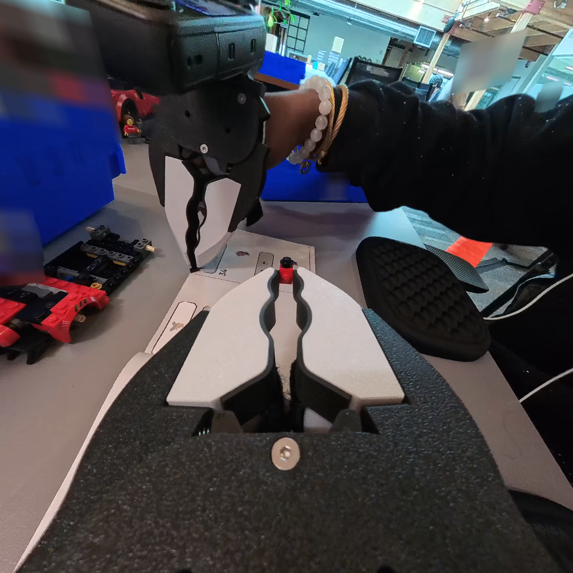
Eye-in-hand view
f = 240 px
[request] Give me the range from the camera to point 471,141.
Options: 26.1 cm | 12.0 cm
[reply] 26.1 cm
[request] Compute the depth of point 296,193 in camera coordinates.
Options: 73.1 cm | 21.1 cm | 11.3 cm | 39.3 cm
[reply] 39.3 cm
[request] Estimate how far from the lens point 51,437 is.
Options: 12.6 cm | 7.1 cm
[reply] 12.6 cm
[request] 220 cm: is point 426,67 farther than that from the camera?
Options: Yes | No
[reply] Yes
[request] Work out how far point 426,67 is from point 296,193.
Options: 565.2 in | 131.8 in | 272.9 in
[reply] 272.9 in
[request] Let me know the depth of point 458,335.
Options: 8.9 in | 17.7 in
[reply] 8.9 in
